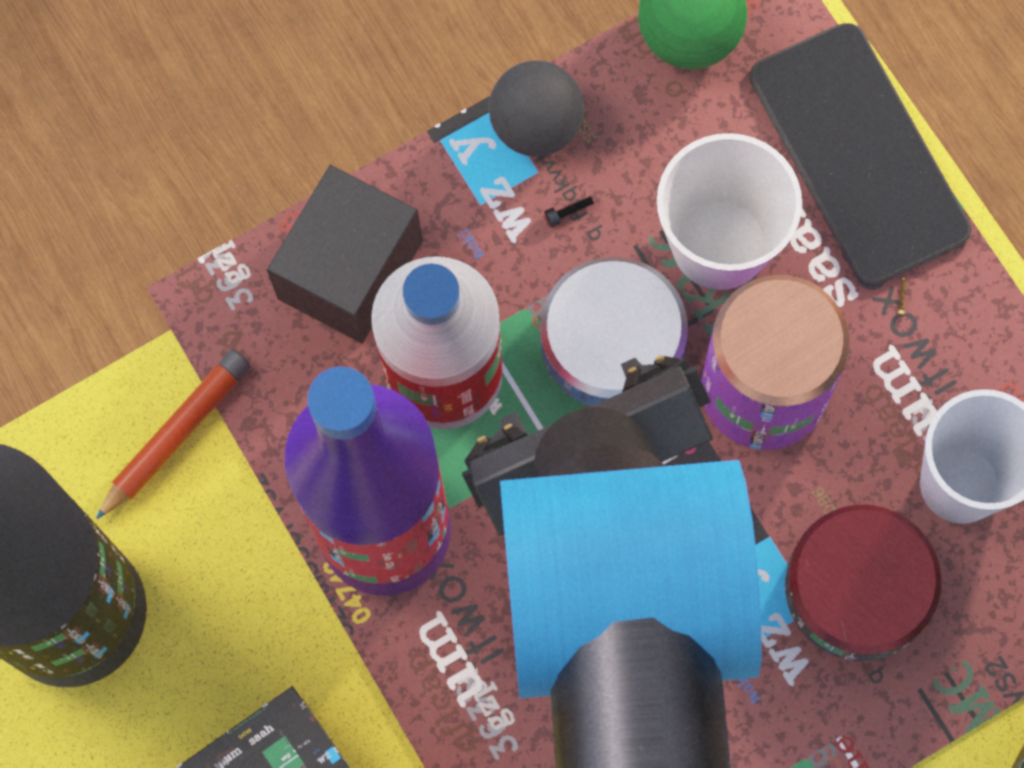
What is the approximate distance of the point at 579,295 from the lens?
53.55 inches

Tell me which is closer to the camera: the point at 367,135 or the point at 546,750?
the point at 546,750

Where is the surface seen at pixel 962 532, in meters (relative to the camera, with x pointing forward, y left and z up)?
(1.356, -0.259, -0.085)

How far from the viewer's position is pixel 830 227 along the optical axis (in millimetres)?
1400

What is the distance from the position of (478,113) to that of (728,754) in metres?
0.57

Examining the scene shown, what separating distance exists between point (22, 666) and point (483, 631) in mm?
259

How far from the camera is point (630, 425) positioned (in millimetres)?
1121

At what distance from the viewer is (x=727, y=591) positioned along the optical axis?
96.1 centimetres

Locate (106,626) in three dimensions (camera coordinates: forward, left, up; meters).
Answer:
(1.264, 0.218, -0.130)

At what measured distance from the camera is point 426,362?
126.1cm

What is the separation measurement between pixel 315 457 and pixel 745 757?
13.37 inches

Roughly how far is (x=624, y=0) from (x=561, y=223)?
1.03m

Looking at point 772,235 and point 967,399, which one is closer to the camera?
point 967,399

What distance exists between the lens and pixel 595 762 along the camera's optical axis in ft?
3.10

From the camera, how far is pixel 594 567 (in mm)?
962

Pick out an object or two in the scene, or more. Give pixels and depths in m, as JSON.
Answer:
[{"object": "box", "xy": [344, 252], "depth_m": 1.344}]

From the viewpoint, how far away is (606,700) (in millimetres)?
952
